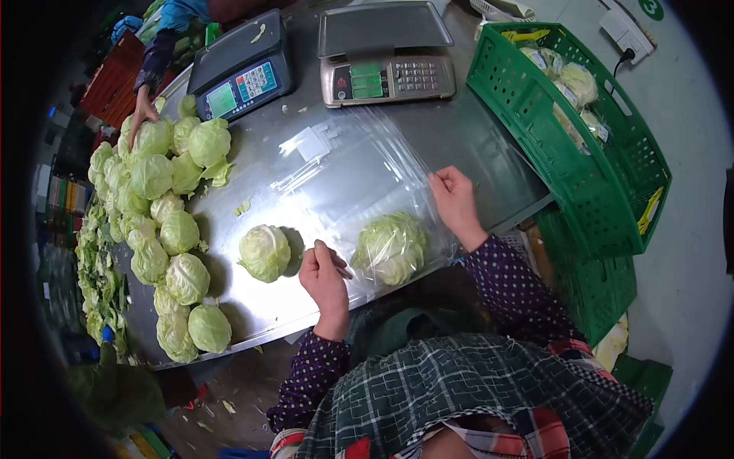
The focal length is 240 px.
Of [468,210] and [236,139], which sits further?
[236,139]

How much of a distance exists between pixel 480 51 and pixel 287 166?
56.6 cm

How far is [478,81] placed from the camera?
52.5cm

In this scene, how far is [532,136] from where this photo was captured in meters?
0.46

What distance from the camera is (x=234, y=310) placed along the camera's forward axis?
1.596 feet

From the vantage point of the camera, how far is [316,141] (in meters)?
0.53

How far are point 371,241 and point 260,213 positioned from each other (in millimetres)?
320

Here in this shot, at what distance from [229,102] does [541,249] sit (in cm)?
122.6

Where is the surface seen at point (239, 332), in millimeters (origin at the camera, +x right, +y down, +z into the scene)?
(-394, 294, 486)

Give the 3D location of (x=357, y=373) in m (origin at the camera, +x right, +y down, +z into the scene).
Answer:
(-0.035, 0.177, 0.234)

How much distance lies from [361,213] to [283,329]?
335 mm

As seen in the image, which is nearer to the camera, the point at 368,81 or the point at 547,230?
the point at 368,81

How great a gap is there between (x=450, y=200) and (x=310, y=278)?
0.23m

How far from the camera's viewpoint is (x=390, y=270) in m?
0.40

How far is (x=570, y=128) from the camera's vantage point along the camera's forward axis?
421mm

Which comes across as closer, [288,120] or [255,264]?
[255,264]

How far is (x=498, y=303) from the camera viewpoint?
1.088 feet

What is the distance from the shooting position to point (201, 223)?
522 millimetres

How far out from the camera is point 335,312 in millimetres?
318

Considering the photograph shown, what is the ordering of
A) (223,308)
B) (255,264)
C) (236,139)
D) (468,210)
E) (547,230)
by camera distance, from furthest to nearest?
(547,230) → (236,139) → (223,308) → (255,264) → (468,210)

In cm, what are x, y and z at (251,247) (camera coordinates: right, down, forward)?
(-26.4, 4.9, 40.2)

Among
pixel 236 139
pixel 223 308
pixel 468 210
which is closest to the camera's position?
pixel 468 210

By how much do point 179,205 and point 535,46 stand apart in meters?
1.17
